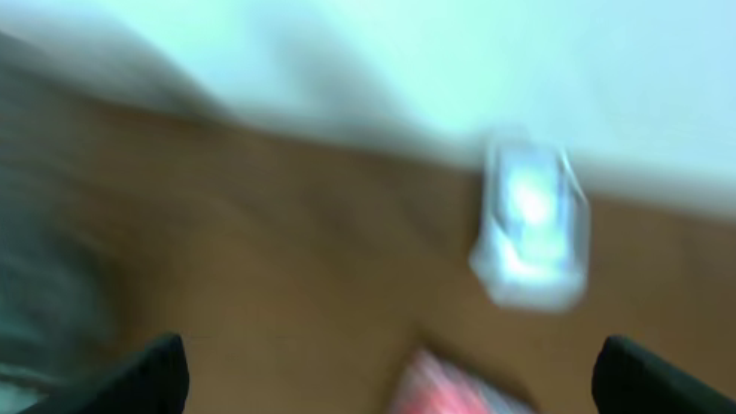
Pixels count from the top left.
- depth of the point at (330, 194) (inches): 20.5
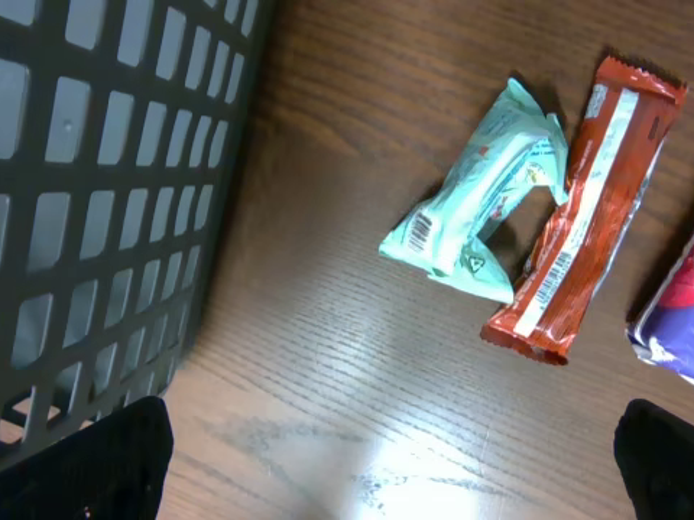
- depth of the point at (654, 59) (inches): 9.8
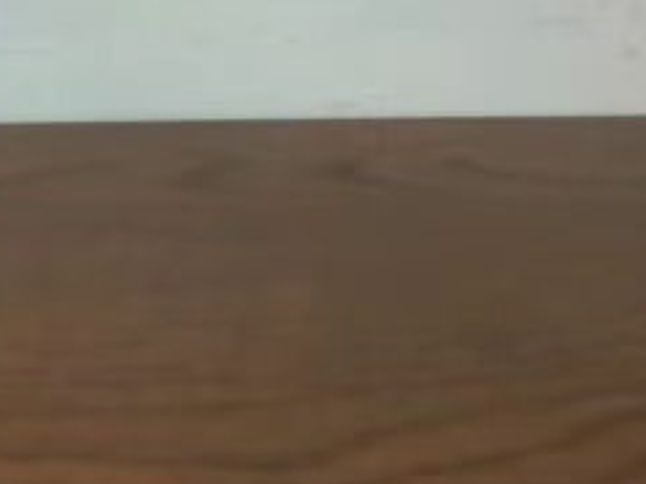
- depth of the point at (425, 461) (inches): 13.4
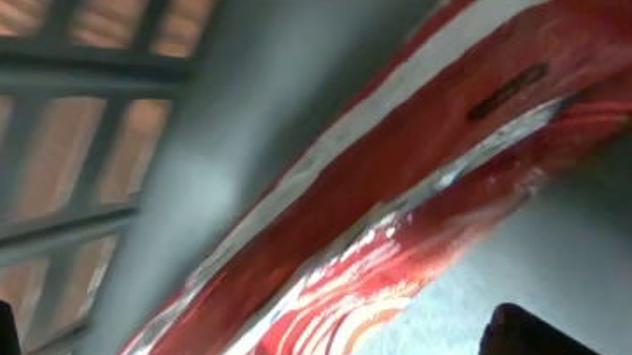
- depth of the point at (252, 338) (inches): 5.3
